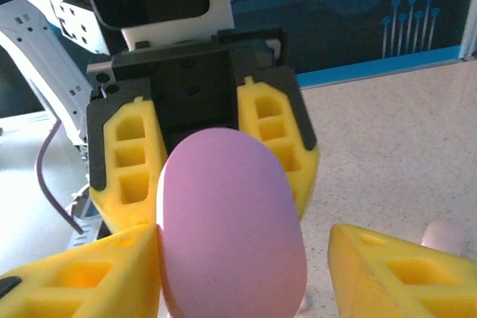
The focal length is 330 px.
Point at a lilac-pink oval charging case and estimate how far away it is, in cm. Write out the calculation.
Position in the image: (233, 250)
Opposite edges: (158, 223), (299, 223)
Apparent size = 299 − 158 = 141 px
Real size ≈ 3.8 cm
Distance from the camera = focal length × real size ÷ apparent size = 330 × 3.8 ÷ 141 = 8.9 cm
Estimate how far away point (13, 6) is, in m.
0.39
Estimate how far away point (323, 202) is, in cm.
49.5
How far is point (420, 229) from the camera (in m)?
0.43
